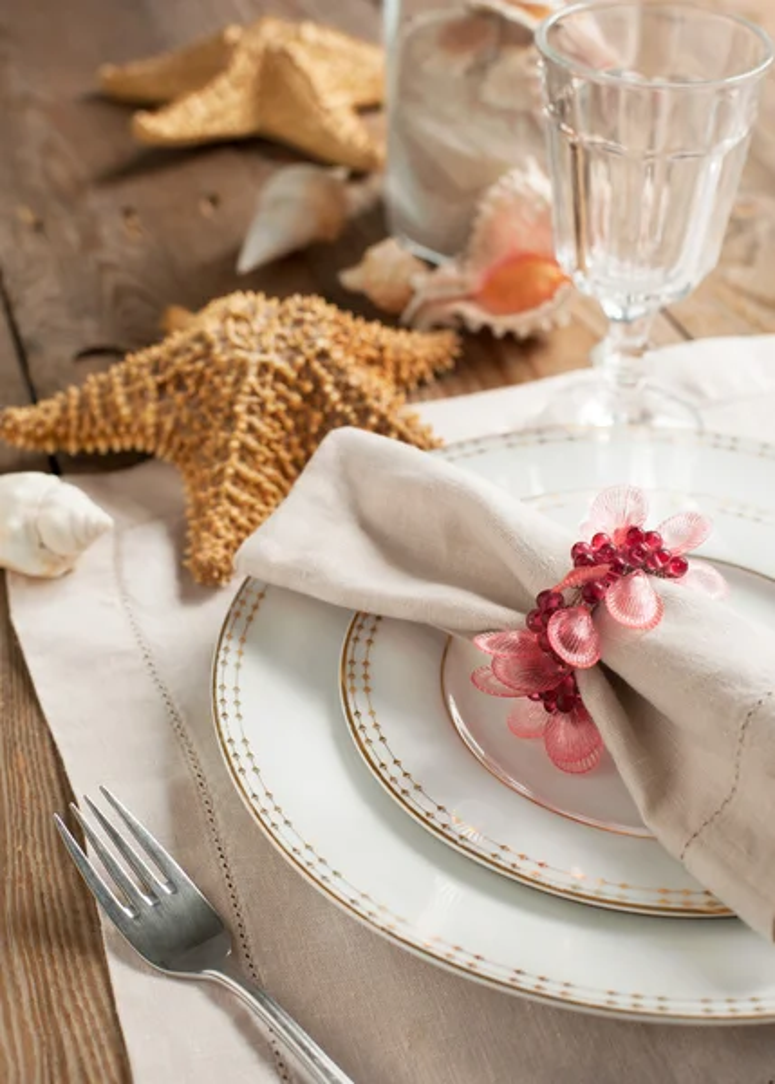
The Euclidean distance from the seashell @ (501, 266) to the beaded napkin ring @ (577, 613) measures 28.8 centimetres.
In this image, the depth of the white shell @ (302, 212) is roughly 92.9 centimetres.
Of the large tan starfish @ (259, 89) and the seashell @ (501, 266), the more distant from the viewpoint is the large tan starfish.
Between pixel (235, 93) and the large tan starfish @ (259, 89), the distance is 1.4 centimetres.
The camera is separated from the glass base @ (624, 405) by 82.4 centimetres.
Taking depth into account, the starfish arm @ (284, 436) and the glass base @ (624, 405) are 15.3 centimetres apart.
Between the starfish arm @ (284, 436) and pixel (235, 93), the more distant from the lens is pixel (235, 93).
The camera is separated from the beaded napkin ring @ (577, 613) by 60.9 centimetres.
